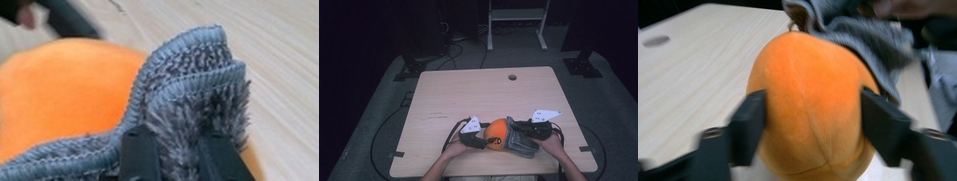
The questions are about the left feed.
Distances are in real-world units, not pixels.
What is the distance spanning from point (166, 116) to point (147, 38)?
0.270 metres

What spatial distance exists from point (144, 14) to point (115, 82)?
0.867 ft

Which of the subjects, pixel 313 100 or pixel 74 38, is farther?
pixel 313 100

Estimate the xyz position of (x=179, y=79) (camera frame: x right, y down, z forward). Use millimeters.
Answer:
(6, -3, 109)

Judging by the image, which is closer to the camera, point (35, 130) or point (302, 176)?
point (35, 130)

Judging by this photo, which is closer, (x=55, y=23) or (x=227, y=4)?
(x=55, y=23)

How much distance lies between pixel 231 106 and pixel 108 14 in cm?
30.9

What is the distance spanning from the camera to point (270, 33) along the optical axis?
37.5 cm

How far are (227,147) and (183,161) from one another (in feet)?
0.039

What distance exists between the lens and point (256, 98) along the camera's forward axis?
0.974ft

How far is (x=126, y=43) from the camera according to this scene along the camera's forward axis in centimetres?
35.8

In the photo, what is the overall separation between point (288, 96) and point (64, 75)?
0.205 m

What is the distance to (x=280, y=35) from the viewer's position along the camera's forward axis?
0.373 m

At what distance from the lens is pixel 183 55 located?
11.7 centimetres

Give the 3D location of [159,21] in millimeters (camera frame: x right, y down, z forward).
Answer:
(-1, -70, 391)

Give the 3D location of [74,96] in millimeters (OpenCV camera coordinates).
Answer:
(-34, 2, 145)

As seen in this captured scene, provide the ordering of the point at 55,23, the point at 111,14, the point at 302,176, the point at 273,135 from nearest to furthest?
the point at 55,23
the point at 302,176
the point at 273,135
the point at 111,14

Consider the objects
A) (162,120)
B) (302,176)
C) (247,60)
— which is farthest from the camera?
(247,60)

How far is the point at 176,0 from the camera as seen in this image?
428mm

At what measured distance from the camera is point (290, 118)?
28.0 cm

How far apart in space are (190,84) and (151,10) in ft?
1.028

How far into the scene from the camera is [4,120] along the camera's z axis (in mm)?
147

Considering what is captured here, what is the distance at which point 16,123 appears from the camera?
145mm
